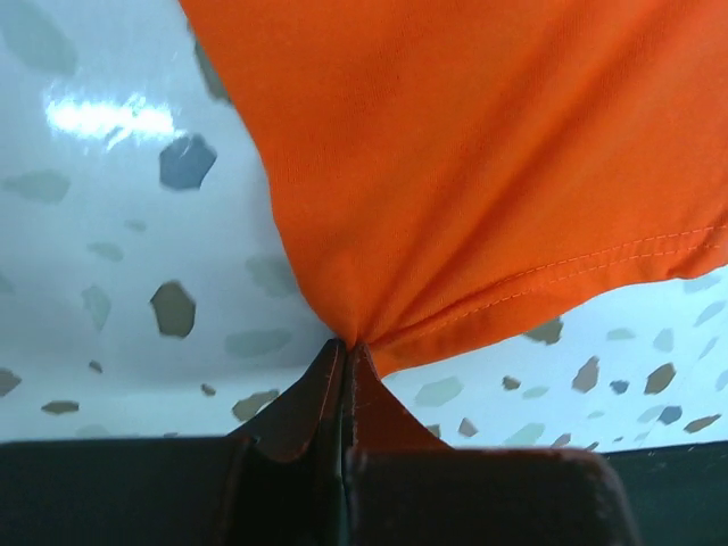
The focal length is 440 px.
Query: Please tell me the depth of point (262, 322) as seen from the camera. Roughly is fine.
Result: ~139 mm
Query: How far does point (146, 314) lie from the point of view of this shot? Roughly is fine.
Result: ~129 mm
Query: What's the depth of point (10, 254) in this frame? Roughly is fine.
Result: ~112 mm
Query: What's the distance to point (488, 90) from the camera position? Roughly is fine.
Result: ~113 mm
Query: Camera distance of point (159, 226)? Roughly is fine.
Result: ~116 mm
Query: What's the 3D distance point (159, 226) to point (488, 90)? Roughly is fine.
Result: ~93 mm
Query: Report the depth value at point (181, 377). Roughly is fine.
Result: ~144 mm
